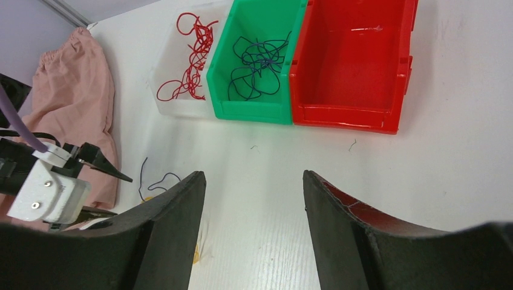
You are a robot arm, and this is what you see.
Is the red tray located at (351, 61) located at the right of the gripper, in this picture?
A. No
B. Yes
B
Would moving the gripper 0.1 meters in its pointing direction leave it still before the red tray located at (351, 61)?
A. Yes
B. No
A
